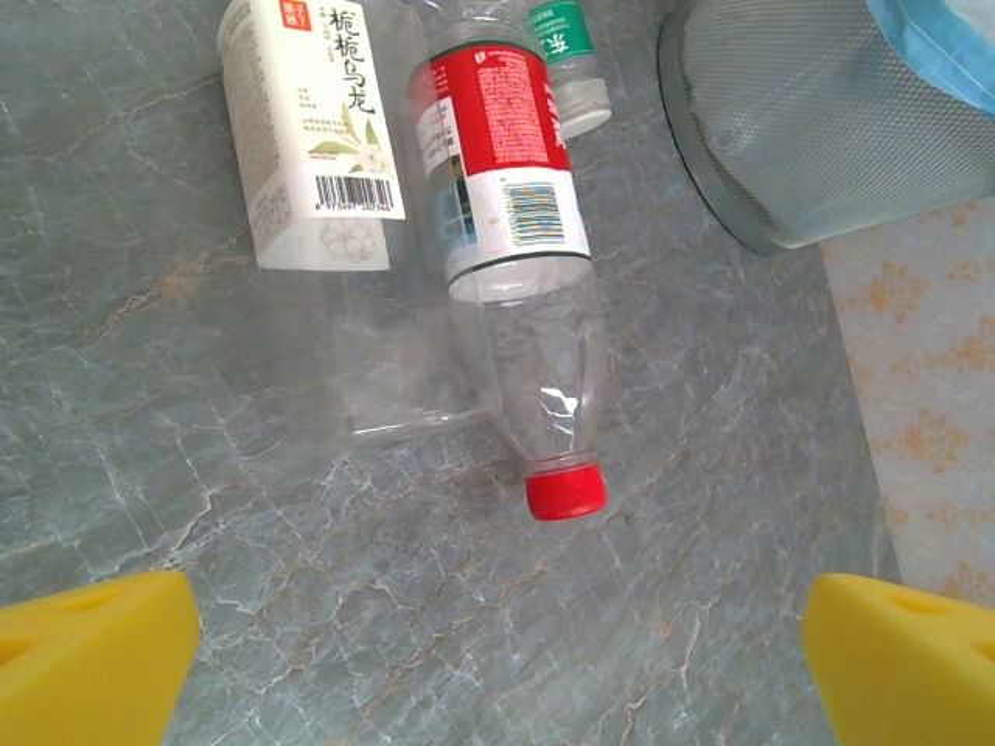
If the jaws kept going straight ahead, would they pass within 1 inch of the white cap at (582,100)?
no
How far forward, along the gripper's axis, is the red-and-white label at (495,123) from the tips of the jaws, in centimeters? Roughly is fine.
19
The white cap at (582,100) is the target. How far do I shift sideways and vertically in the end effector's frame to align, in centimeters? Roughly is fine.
4 right, 6 up
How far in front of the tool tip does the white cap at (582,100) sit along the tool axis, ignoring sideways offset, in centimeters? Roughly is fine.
26
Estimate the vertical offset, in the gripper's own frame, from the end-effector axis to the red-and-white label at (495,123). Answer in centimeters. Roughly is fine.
6 up
